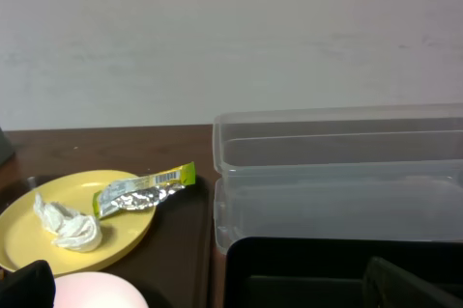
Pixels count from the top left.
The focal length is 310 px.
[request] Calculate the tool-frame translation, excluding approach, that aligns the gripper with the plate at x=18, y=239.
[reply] 20.6 cm left, 14.2 cm down
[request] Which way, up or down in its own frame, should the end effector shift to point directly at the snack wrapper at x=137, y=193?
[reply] down
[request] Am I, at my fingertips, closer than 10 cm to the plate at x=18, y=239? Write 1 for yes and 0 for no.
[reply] 0
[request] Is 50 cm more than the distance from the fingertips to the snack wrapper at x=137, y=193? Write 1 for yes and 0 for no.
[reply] 1
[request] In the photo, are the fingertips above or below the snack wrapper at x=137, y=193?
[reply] below
